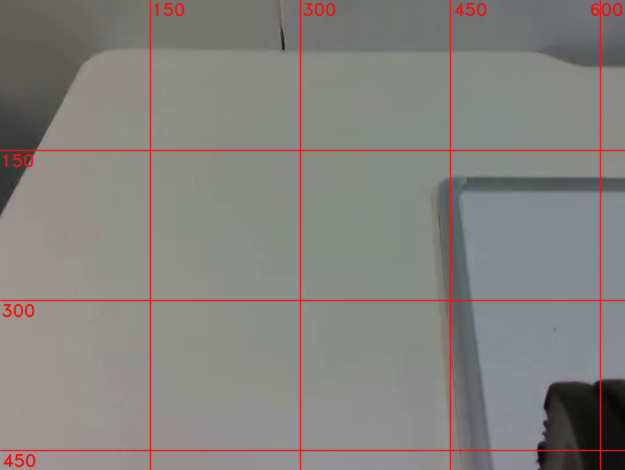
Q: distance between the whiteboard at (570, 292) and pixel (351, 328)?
0.160 metres
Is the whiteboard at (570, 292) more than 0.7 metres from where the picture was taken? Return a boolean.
false
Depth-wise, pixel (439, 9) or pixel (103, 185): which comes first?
pixel (103, 185)
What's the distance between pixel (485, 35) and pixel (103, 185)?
0.425 metres
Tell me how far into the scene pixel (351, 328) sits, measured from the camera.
0.499 metres
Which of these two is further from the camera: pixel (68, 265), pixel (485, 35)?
pixel (485, 35)
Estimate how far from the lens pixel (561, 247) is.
0.549 metres
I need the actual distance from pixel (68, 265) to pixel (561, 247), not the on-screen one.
0.374 metres
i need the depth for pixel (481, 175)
0.618 metres
